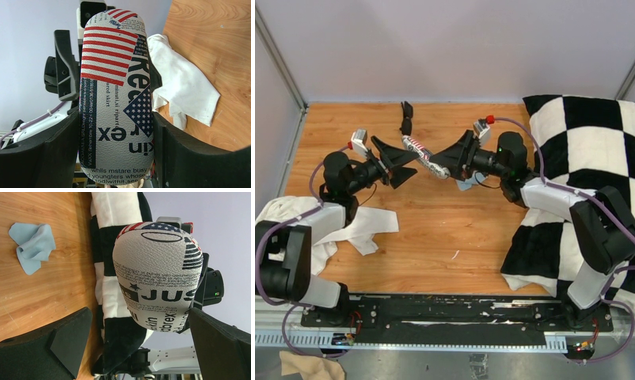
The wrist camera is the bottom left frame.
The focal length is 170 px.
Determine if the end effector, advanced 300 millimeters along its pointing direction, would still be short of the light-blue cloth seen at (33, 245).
No.
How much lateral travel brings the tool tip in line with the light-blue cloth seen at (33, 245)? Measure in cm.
18.6 centimeters left.
